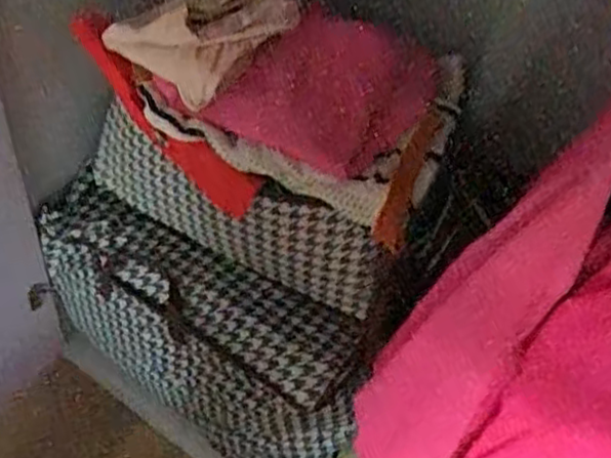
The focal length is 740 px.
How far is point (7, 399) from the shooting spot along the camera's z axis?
1.148 meters

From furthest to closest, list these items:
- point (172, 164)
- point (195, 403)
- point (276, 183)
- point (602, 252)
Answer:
point (195, 403) → point (172, 164) → point (276, 183) → point (602, 252)

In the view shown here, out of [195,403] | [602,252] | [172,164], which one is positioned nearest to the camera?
[602,252]

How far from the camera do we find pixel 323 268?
2.715ft

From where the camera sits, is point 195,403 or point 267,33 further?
point 195,403

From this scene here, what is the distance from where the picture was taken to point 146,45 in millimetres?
775

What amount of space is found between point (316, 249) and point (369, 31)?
0.232 m

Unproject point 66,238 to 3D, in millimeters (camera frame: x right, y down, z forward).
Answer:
(-316, 12, 956)

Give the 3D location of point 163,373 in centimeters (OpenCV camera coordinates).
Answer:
(-19.2, 19.6, 98.3)

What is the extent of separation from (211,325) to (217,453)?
36.7cm

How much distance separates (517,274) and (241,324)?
0.424 m

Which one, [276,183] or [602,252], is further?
[276,183]

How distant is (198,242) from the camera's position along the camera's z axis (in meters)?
0.890

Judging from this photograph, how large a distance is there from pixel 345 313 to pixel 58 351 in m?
0.517

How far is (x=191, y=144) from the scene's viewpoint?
0.765 meters

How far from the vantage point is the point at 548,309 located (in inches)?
19.74

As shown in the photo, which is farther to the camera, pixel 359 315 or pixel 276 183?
pixel 359 315

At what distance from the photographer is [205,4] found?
2.444ft

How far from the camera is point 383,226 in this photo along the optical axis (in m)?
0.785

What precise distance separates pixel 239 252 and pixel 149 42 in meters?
0.254

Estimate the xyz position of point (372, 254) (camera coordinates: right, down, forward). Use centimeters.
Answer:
(7.2, 2.8, 80.5)

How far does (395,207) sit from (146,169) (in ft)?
0.978

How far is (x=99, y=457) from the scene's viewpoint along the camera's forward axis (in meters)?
1.222
